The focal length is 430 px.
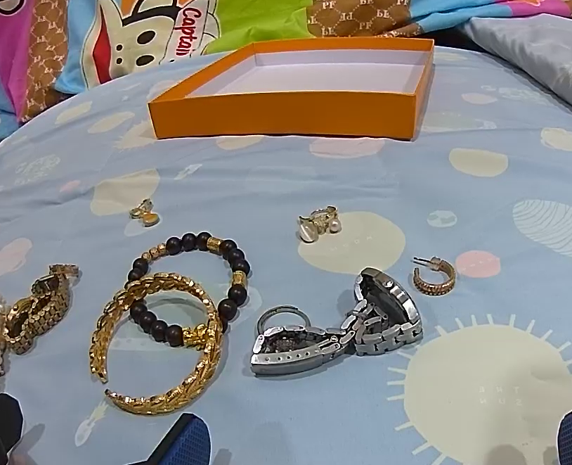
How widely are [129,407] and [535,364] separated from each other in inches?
5.82

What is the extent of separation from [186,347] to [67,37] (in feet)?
2.15

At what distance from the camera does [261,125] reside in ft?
1.02

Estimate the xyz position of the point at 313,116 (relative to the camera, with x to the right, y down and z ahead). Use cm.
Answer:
(1.6, -8.0, 29.2)

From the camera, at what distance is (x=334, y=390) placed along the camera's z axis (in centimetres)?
13.9

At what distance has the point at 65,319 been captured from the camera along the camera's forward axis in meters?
0.19

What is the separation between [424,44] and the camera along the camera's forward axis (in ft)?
1.36

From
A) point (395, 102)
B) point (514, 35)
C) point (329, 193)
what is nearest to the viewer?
point (329, 193)

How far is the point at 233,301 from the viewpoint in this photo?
0.580ft

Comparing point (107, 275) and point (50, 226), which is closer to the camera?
point (107, 275)

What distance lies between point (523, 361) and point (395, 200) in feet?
0.37

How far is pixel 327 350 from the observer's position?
0.14 m

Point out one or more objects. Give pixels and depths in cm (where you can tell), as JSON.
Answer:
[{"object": "black bead bracelet", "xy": [238, 278]}, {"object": "gold bangle", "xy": [157, 345]}, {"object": "empty orange box", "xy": [291, 105], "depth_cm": 29.4}, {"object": "silver watch", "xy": [340, 332], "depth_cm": 14.9}]

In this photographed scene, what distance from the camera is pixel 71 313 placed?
19.4 centimetres

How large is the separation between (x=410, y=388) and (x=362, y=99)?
19.8 centimetres

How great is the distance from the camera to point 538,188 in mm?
216

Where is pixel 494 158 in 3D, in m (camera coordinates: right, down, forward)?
(0.126, -0.049, 0.246)

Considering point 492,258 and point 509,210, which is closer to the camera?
point 492,258
